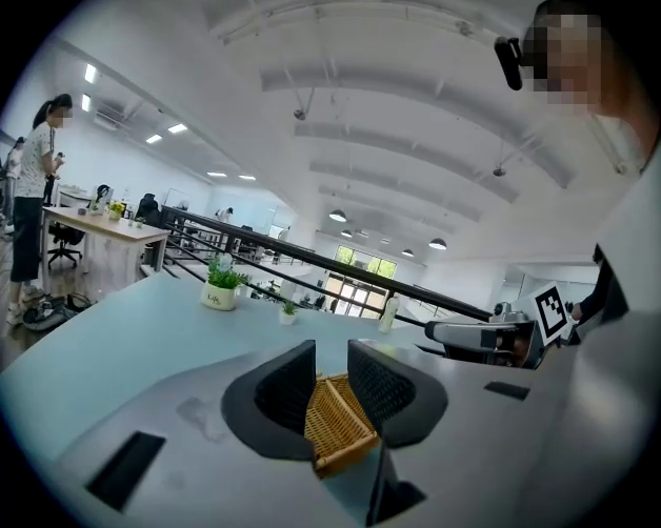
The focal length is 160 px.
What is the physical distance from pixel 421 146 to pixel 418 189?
149.2 cm

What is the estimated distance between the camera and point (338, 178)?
4.575 m

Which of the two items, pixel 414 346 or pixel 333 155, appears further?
pixel 333 155

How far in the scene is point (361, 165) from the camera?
3849mm

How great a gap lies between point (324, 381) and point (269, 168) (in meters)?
4.003

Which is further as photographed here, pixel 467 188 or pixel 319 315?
pixel 467 188

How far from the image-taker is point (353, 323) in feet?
2.536

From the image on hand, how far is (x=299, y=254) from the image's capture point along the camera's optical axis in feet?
3.701

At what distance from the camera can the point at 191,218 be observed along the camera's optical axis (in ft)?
4.391

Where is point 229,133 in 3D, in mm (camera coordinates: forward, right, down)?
(1857, -1603, -2092)

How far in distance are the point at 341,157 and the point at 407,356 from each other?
467.7 centimetres

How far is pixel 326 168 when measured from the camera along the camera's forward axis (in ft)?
14.345

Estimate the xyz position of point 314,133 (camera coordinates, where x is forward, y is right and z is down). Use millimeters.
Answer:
(3033, -376, -3007)

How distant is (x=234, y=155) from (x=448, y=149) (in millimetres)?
3991

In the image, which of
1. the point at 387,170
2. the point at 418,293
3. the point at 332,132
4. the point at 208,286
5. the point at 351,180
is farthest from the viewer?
the point at 351,180

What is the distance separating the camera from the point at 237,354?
31.9 cm

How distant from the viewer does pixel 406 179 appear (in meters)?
3.680

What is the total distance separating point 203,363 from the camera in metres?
0.250

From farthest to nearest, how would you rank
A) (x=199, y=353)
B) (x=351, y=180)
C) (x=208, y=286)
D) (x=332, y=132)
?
1. (x=351, y=180)
2. (x=332, y=132)
3. (x=208, y=286)
4. (x=199, y=353)

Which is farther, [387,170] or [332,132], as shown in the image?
[387,170]

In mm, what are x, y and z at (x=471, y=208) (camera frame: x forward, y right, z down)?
(3435, 3896, -1538)

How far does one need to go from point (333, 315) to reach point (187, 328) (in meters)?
0.626

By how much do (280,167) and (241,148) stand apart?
1.320m
